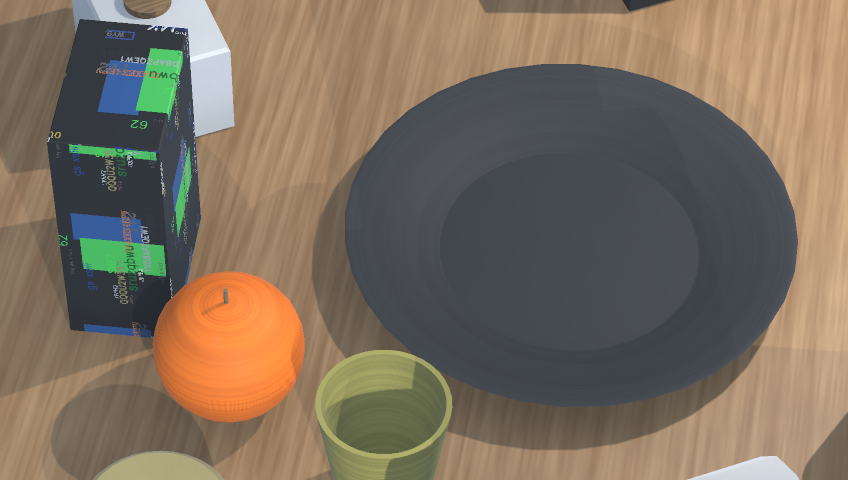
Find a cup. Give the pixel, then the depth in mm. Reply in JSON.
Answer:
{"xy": [383, 416], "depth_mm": 1591}

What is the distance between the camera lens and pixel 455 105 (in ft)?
5.777

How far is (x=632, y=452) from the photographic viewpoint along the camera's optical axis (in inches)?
63.71

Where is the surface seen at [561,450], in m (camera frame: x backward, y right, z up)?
(-1.618, 0.076, -0.117)

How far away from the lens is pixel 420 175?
173.4cm

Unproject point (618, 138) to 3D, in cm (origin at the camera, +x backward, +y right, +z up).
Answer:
(-176.1, 11.7, 6.1)

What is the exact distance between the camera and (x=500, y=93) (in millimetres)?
1769

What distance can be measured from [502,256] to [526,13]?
0.206 m

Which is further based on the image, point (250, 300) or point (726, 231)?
point (726, 231)

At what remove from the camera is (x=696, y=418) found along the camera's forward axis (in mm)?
1634

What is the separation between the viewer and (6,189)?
1739mm

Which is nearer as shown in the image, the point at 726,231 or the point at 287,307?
the point at 287,307

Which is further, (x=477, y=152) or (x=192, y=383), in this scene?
(x=477, y=152)

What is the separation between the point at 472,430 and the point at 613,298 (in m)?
0.124

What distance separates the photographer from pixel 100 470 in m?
1.605

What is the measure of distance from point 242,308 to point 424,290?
0.456ft

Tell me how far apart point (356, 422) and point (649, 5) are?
1.307ft

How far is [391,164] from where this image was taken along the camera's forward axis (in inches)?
68.13
